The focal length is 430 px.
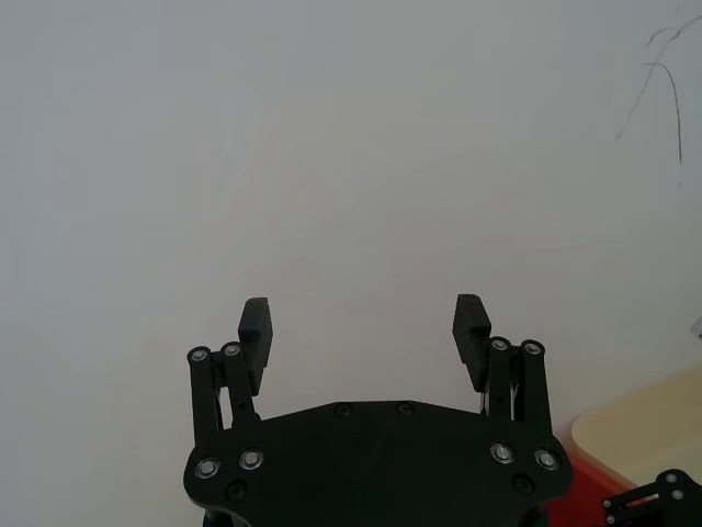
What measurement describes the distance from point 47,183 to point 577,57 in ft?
1.59

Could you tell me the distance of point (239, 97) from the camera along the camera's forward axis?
1.133 feet

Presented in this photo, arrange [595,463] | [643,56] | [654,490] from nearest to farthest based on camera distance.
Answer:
[654,490] → [595,463] → [643,56]

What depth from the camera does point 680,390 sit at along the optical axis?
483 mm

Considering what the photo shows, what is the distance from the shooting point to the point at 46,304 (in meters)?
0.33

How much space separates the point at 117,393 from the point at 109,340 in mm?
42

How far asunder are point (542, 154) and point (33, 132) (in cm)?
43.4

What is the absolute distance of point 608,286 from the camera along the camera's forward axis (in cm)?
46.3

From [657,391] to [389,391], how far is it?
1.055 feet

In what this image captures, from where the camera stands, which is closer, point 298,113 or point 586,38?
point 298,113

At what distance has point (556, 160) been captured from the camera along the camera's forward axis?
0.43m

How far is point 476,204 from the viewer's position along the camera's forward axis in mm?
411

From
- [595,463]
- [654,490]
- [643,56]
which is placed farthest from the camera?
[643,56]

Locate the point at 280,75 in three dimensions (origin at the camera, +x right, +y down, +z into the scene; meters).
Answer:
(-0.057, -0.155, 0.351)

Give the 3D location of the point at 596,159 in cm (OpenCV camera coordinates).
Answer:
(25.1, -10.7, 43.6)

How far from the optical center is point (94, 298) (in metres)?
0.34

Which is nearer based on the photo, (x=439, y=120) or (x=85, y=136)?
(x=85, y=136)

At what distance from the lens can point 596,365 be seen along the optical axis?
1.525ft

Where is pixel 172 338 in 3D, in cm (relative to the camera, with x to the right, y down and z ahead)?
(-14.6, 6.0, 35.4)

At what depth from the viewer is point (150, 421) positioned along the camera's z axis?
1.134 ft

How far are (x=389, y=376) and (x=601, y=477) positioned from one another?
7.87 inches

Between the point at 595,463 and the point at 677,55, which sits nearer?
the point at 595,463

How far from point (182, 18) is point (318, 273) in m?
0.23
